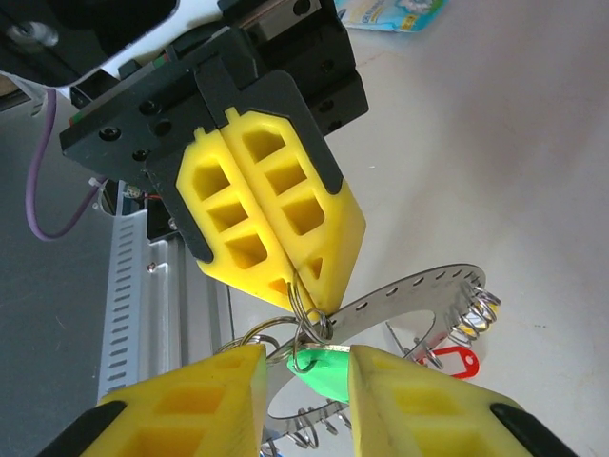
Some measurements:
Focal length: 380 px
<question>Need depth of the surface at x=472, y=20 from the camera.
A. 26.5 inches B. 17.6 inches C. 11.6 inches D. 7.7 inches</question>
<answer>B</answer>
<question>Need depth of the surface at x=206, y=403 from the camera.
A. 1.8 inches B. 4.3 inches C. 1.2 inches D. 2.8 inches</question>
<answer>D</answer>
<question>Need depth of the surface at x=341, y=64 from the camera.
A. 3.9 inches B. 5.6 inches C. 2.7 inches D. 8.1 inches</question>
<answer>B</answer>
